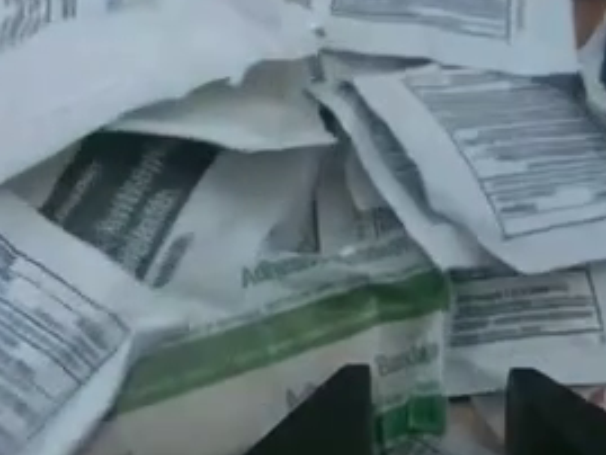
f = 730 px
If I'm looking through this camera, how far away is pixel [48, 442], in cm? 10.5 cm
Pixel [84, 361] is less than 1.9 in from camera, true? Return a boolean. false
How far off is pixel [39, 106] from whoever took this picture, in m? 0.136 m
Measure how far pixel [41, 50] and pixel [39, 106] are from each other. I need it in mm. 18 mm
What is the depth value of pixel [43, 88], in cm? 13.9 cm
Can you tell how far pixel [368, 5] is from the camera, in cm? 13.9 cm
